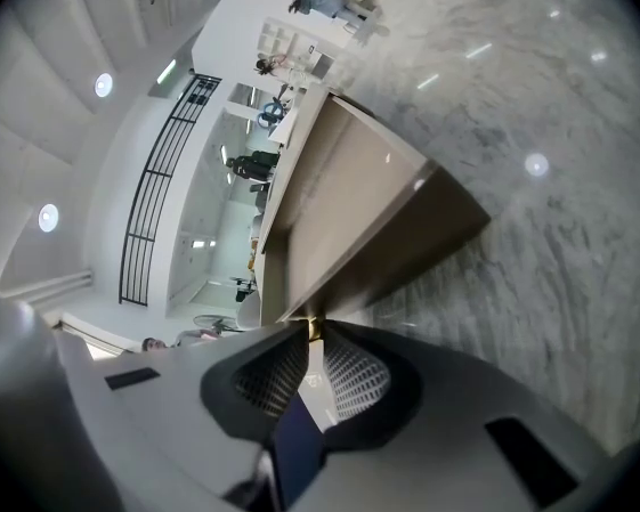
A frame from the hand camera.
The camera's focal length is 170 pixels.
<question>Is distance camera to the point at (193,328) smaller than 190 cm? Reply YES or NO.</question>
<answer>NO</answer>
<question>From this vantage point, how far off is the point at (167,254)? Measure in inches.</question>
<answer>115.9 in</answer>
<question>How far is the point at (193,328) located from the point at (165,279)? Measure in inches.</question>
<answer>46.4 in</answer>
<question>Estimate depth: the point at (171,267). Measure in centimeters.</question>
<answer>306.3 cm</answer>
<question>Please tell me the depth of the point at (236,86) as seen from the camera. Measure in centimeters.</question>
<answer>301.3 cm</answer>
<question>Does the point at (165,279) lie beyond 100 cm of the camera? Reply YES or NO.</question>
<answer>YES</answer>
